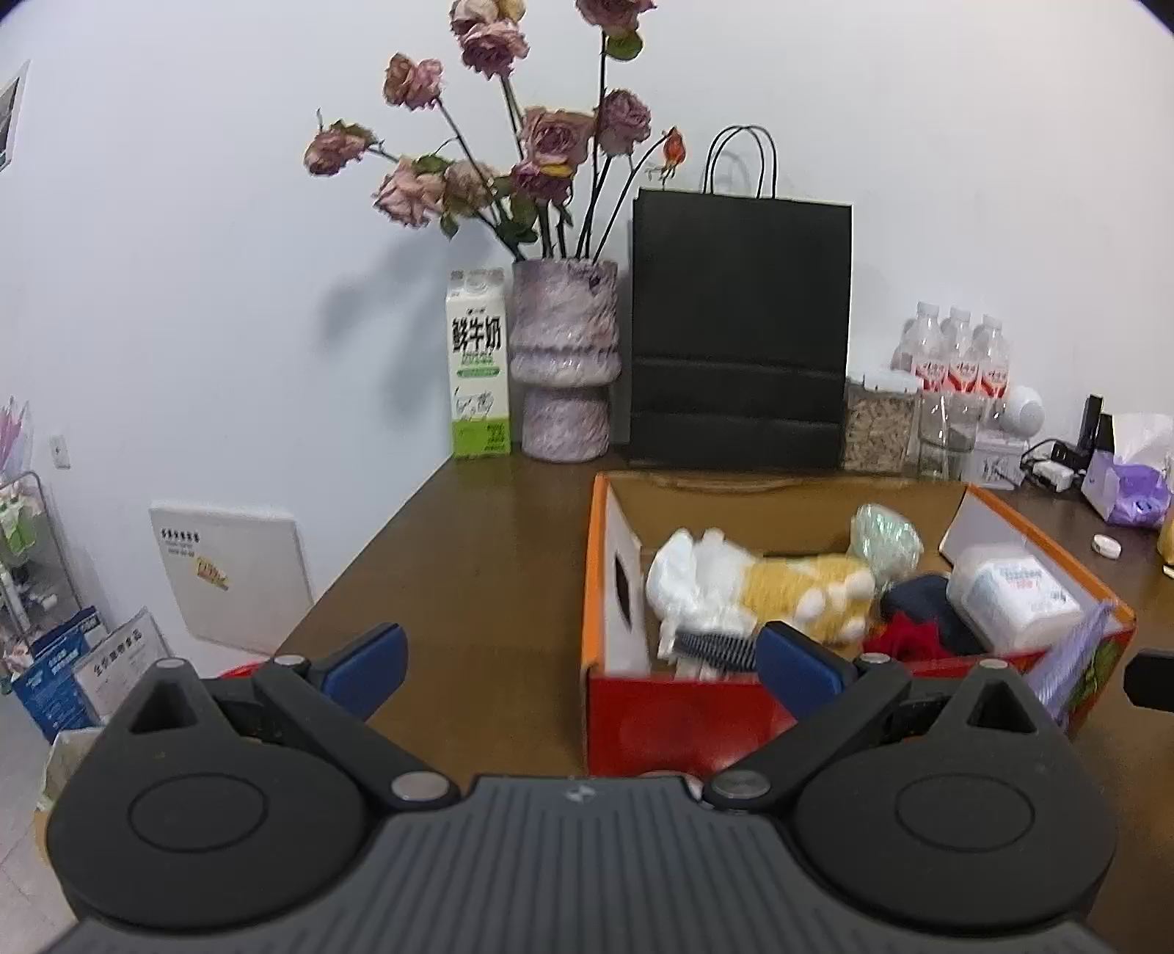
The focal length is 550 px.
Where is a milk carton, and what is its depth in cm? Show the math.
Position in the image: (478, 363)
Endpoints: (448, 364), (507, 363)
Apparent span = sqrt((507 - 448)^2 + (364 - 363)^2) = 59 px
Physical span ≈ 7.2 cm
Distance = focal length * physical span / apparent span = 550 * 7.2 / 59 = 67.1 cm
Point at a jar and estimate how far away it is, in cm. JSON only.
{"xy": [877, 425], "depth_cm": 60.6}
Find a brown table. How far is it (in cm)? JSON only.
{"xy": [477, 558], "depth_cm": 44.0}
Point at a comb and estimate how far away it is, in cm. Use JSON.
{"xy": [715, 649], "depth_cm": 21.9}
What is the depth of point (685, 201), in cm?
54.9
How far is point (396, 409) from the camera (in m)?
0.783
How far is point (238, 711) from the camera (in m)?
0.079
